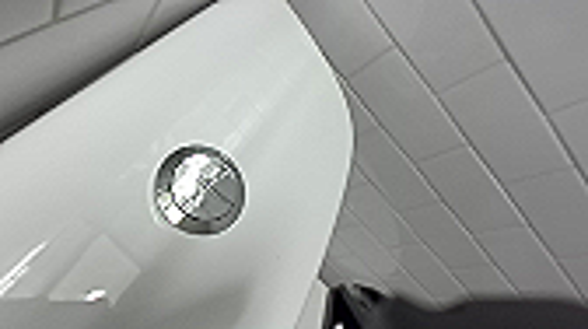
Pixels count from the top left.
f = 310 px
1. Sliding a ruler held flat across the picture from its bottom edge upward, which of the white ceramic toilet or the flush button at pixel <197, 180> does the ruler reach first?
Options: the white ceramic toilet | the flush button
the flush button
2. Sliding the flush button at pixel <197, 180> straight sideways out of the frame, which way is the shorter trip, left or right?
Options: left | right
left
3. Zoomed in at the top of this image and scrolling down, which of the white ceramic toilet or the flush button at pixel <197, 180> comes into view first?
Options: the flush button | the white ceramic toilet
the white ceramic toilet
